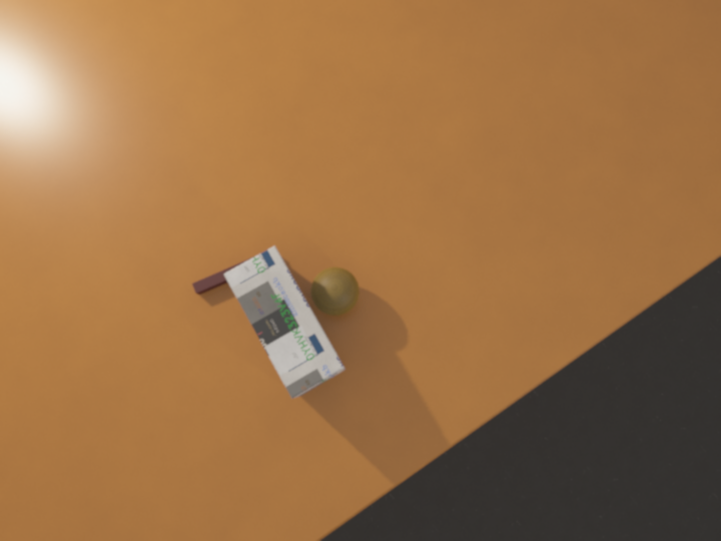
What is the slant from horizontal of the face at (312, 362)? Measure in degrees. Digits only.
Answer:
0
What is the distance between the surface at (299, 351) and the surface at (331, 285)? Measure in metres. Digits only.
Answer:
0.06
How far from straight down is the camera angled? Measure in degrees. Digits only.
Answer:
11
